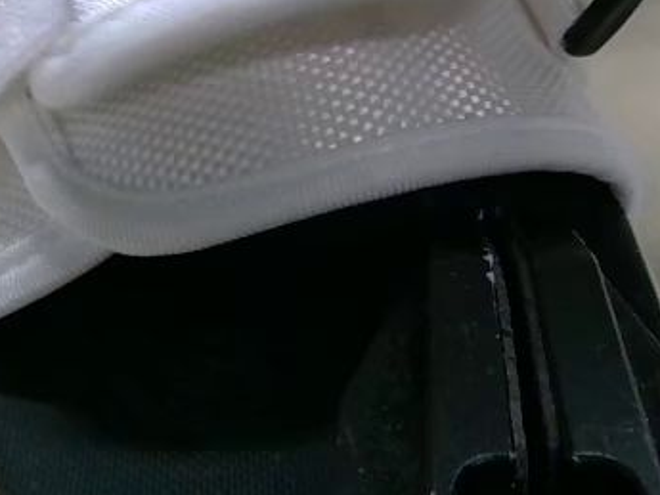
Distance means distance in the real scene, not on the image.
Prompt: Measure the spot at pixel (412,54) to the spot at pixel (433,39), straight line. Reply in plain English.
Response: About 3 mm.

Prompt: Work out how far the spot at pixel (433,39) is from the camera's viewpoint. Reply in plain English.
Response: Maybe 79 mm.

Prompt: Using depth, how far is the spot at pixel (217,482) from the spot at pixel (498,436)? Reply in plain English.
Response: It's about 49 mm.

